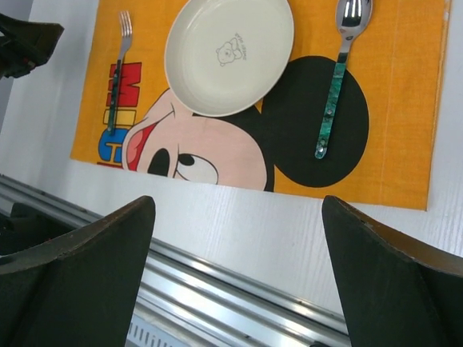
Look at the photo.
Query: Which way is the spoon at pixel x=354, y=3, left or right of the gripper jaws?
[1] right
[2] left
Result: 1
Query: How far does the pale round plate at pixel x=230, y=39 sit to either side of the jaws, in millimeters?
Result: 16 mm to the left
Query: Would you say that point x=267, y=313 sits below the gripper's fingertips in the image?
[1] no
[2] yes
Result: 2
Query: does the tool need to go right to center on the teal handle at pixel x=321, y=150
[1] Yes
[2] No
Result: 1
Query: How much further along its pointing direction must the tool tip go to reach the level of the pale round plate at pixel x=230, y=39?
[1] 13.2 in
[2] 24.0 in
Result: 1
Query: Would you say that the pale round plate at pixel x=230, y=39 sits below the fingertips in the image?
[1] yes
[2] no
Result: 2
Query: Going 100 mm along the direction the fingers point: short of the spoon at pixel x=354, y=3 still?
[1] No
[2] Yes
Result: 2
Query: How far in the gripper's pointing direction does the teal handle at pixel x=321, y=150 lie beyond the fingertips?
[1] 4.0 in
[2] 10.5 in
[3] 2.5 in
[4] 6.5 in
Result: 4
